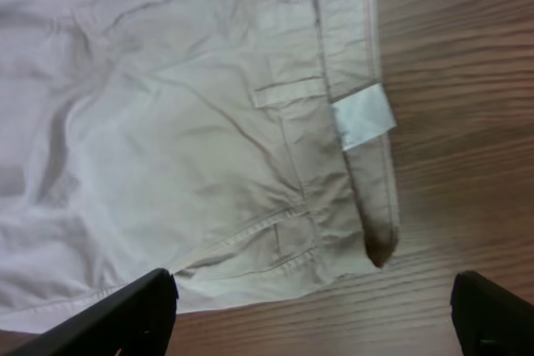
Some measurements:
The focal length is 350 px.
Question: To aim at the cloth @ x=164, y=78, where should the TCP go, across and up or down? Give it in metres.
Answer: Depth aside, aligning with the cloth @ x=164, y=78 needs a move of 0.122 m left and 0.019 m up.

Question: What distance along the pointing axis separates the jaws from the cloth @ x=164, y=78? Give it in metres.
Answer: Looking down the gripper's axis, the fingertips are behind the cloth @ x=164, y=78 by 0.208 m.

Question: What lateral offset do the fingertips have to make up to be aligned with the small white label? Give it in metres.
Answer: The side-to-side move that centers the gripper on the small white label is 0.038 m right.

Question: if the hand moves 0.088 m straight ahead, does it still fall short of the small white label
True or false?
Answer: true

